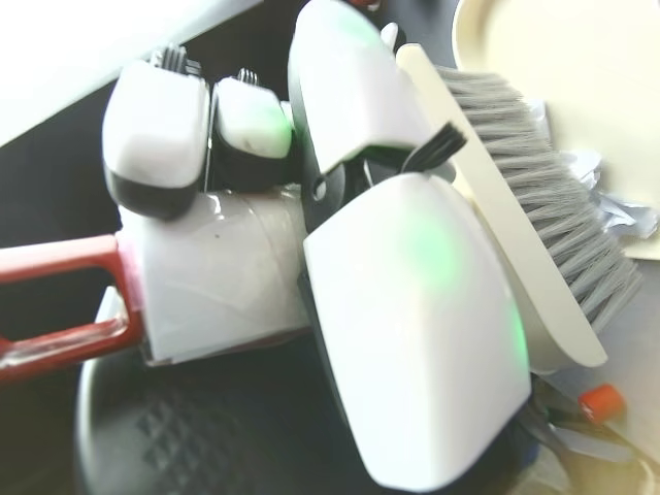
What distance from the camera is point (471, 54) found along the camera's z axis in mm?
252

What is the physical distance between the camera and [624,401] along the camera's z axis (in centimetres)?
28.6

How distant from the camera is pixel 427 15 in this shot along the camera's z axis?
28.0cm

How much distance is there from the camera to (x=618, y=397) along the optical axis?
29.0cm

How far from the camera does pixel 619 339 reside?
25.4 centimetres

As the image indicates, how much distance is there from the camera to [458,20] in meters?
0.24

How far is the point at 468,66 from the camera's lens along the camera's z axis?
25.1 cm
